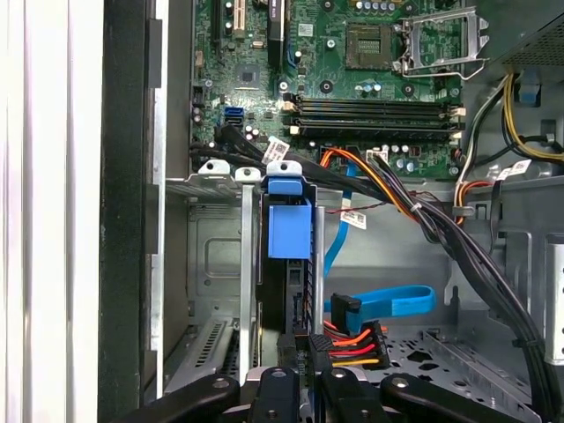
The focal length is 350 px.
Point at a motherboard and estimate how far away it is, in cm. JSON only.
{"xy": [302, 72], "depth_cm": 31.6}
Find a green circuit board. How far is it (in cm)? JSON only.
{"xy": [331, 39], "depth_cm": 31.8}
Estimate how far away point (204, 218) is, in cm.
32.4
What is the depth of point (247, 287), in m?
0.176
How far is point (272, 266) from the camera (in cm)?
17.8
